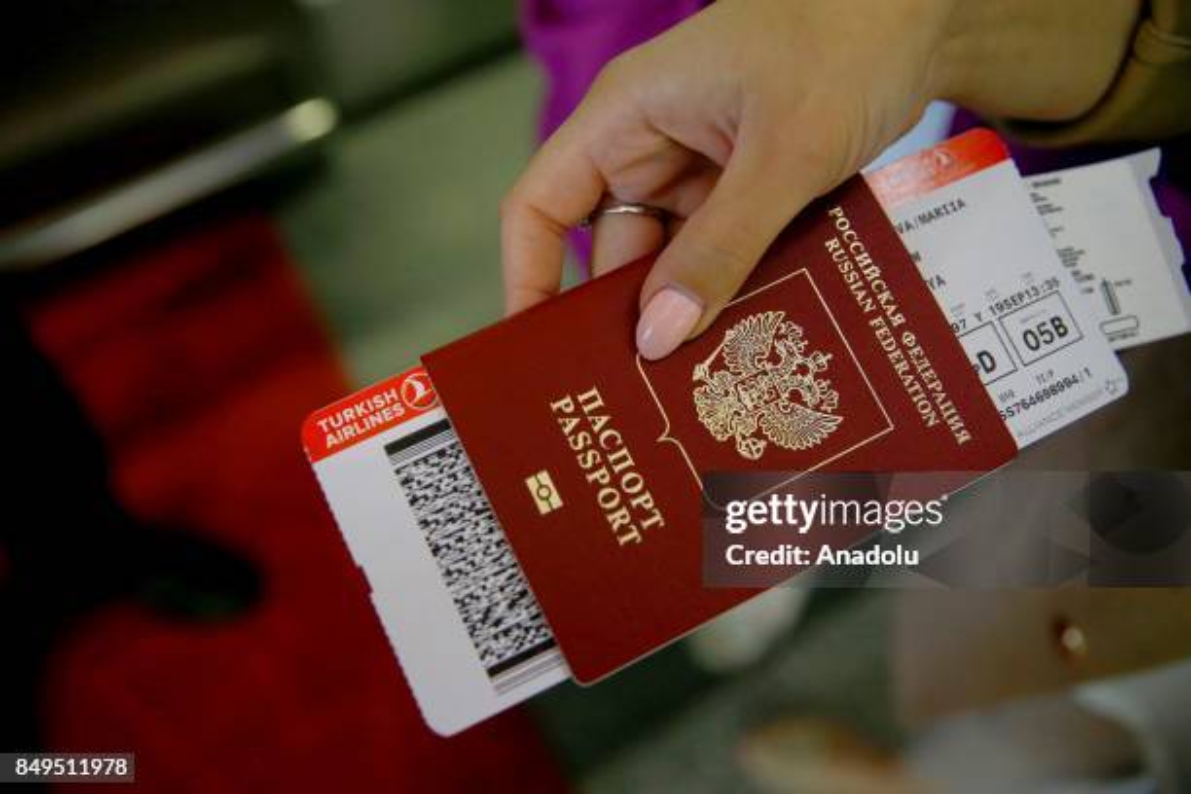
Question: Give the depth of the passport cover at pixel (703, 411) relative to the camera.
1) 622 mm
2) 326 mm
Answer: 2)

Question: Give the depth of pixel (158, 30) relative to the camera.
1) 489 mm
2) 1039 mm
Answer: 1)

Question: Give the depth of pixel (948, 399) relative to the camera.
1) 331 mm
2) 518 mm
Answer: 1)

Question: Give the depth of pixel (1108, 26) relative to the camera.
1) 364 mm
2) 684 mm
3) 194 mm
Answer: 1)

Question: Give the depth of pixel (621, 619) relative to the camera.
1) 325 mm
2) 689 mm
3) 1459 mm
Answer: 1)

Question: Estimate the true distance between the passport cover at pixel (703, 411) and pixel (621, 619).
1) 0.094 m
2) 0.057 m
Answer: 2)

